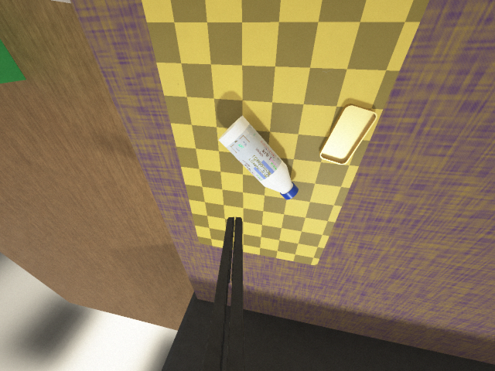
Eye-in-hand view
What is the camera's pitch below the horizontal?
51°.
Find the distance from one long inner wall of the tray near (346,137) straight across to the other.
42 millimetres.
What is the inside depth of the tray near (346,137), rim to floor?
8 millimetres.
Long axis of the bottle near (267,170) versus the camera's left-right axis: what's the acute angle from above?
46°.
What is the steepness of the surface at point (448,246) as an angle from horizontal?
0°.
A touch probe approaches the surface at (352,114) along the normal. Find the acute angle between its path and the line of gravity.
0°.
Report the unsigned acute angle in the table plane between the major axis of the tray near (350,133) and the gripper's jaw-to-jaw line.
76°.
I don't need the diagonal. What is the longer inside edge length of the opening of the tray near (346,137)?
82 millimetres.
